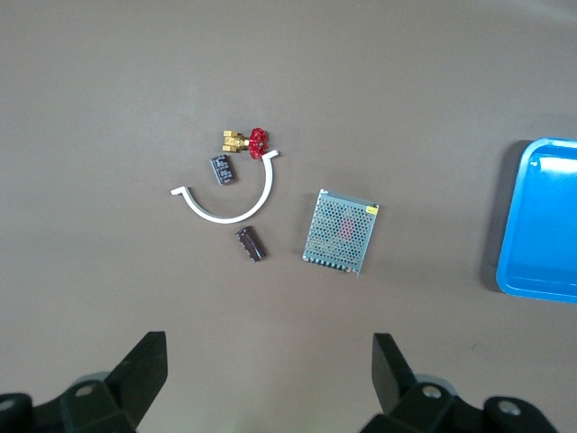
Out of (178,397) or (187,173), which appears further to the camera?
(178,397)

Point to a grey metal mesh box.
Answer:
(343,233)

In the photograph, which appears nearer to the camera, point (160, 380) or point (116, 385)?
point (116, 385)

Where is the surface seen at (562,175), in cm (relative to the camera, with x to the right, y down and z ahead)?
(45.2, -7.5, 57.8)

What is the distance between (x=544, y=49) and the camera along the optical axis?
1.819ft

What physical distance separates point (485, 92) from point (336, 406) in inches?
24.54

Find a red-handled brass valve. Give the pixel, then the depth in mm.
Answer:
(248,140), 586 mm

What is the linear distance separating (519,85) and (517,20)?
3.91 inches

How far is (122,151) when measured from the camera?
24.64 inches

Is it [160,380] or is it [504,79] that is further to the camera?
[504,79]

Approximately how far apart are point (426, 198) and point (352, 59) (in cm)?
26.6

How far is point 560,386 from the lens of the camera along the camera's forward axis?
0.64 meters

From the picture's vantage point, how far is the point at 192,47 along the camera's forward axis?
59.1cm

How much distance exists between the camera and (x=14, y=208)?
655 mm

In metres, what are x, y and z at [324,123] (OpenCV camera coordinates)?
(0.056, -0.165, 0.595)

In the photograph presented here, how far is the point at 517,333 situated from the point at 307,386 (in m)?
0.40

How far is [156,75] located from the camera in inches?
23.69

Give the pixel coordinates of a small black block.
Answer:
(223, 169)

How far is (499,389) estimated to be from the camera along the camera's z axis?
64.3 cm

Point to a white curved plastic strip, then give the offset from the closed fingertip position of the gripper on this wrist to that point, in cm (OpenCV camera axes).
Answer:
(229, 221), offset (-9.7, -6.0, 44.4)

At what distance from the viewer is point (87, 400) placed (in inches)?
3.93
